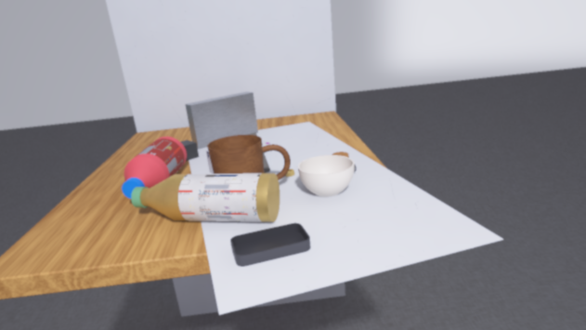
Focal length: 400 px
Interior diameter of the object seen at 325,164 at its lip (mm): 79 mm
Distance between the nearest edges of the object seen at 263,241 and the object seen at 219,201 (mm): 21 mm
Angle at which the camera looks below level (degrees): 19°
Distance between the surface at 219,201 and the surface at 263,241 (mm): 79 mm
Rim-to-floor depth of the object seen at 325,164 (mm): 42 mm
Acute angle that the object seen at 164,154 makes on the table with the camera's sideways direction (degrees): 88°
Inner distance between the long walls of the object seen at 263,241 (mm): 45 mm
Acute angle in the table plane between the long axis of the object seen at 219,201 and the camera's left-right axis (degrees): 12°
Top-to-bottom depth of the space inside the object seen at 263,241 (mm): 12 mm
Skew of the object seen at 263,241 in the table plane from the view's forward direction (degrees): 75°
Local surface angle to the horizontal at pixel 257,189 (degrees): 46°
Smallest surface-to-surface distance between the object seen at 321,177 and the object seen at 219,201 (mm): 42 mm
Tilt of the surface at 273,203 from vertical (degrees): 0°
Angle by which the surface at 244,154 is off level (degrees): 87°
